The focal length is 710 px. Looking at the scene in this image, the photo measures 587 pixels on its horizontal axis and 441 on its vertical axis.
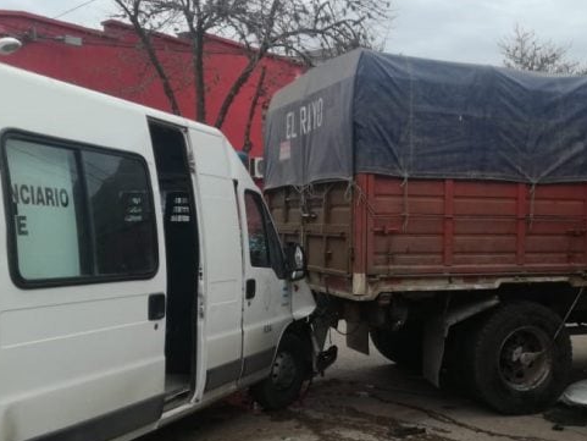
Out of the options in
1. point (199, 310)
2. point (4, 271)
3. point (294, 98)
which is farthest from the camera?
point (294, 98)

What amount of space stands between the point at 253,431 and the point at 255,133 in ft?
50.7

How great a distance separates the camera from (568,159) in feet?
21.3

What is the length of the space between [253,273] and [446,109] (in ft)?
7.17

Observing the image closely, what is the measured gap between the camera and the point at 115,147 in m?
4.38

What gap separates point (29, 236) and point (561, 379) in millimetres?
5045

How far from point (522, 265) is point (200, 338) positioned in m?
2.99

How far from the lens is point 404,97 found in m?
6.04

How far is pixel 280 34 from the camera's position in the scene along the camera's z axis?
50.8 feet

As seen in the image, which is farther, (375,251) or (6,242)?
(375,251)

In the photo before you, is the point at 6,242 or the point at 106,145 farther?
the point at 106,145

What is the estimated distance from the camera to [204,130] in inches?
216

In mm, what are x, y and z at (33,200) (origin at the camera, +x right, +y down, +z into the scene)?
(-1321, -96, 3790)

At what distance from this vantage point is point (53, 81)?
160 inches

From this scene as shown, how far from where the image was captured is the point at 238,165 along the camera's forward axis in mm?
5888

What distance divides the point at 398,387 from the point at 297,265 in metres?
2.19

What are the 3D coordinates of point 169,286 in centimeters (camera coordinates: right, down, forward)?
(-100, 54, 587)

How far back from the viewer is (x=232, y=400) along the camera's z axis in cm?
687

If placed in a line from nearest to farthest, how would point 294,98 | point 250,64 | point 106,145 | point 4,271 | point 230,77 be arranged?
point 4,271 < point 106,145 < point 294,98 < point 250,64 < point 230,77

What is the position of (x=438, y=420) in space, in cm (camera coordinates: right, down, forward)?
(131, 181, 630)

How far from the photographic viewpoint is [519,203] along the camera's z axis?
6299 mm

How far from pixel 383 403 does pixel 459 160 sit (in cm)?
252

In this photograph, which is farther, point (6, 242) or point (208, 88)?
point (208, 88)
